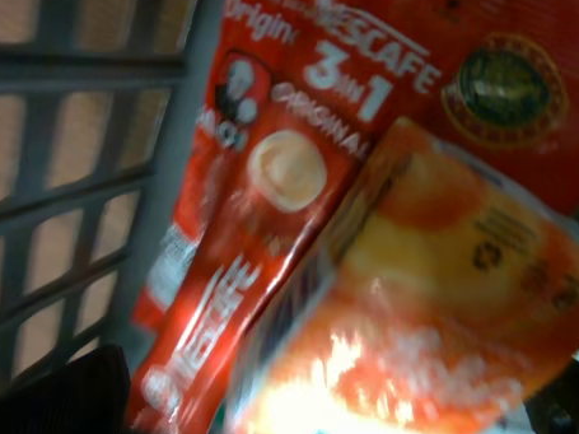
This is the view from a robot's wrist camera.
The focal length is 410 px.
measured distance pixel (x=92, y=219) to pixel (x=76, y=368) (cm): 5.9
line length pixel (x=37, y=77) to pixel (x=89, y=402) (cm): 6.8
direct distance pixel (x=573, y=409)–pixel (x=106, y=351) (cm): 9.8
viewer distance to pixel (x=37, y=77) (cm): 8.8
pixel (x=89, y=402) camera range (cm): 8.8
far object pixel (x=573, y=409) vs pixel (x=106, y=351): pixel (x=106, y=351)
